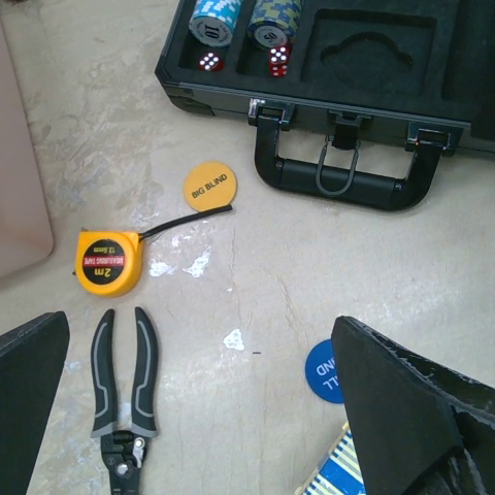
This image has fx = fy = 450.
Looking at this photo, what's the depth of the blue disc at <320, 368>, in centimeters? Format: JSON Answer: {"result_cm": 34.4}
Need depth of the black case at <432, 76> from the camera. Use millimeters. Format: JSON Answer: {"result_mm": 324}
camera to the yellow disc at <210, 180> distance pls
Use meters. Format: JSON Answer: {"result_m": 0.397}
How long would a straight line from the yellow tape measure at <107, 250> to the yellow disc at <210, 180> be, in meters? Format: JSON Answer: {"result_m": 0.109}
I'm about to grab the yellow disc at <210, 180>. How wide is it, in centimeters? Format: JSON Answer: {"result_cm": 4.7}
